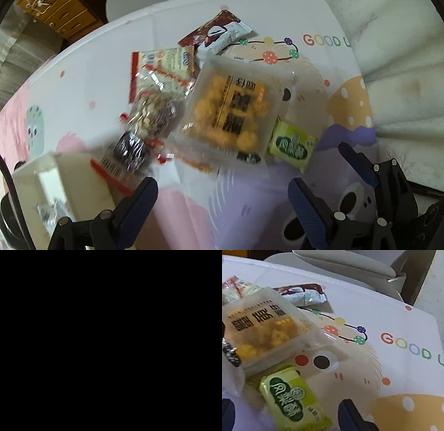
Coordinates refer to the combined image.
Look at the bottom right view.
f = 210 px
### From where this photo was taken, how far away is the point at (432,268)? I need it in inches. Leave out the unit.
15.4

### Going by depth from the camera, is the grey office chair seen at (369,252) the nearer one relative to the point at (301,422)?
no

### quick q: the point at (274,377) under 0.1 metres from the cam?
no

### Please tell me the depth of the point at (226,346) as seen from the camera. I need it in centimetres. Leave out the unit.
15.7

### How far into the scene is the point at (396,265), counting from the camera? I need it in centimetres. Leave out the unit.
51.5

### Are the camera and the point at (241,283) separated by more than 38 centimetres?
no

